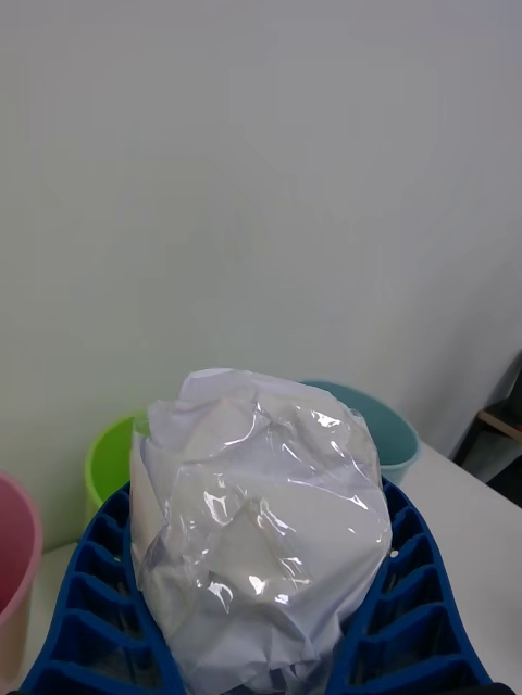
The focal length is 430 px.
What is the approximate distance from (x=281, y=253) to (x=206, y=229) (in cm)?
11.5

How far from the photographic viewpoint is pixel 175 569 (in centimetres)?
8.6

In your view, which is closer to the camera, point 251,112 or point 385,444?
point 251,112

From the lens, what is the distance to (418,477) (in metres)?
0.794

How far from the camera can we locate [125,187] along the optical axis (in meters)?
0.364

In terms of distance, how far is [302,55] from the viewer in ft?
1.376

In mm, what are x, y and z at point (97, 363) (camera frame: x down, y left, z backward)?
(13, 160, -421)

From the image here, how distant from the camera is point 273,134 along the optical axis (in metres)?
0.437

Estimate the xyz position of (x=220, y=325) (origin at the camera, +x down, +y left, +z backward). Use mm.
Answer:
(-29, 46, -503)

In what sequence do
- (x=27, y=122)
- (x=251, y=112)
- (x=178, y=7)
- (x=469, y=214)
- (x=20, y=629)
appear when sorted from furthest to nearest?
(x=469, y=214), (x=251, y=112), (x=178, y=7), (x=27, y=122), (x=20, y=629)

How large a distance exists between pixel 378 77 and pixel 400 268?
0.965ft

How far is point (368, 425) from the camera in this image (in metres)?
0.534

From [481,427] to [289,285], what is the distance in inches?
47.09

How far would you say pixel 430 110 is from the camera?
0.579 meters

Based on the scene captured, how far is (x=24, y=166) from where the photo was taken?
31.1cm

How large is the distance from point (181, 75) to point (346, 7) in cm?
20.8

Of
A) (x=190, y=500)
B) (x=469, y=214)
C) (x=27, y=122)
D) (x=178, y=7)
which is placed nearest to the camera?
(x=190, y=500)

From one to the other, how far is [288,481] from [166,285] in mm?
363

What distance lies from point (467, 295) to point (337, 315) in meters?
0.445

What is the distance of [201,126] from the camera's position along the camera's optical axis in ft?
1.260

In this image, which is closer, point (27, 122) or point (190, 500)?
point (190, 500)

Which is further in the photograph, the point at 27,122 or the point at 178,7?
the point at 178,7

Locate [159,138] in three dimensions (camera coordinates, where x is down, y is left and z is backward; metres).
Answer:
(-0.182, 0.086, -0.365)
